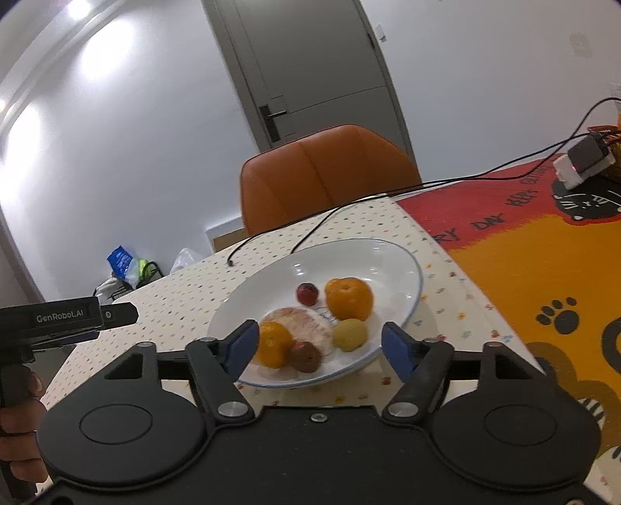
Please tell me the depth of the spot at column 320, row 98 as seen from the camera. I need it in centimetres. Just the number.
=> 148.2
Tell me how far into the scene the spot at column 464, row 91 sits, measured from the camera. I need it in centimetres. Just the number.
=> 84.5
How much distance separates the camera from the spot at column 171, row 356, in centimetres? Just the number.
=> 8.2
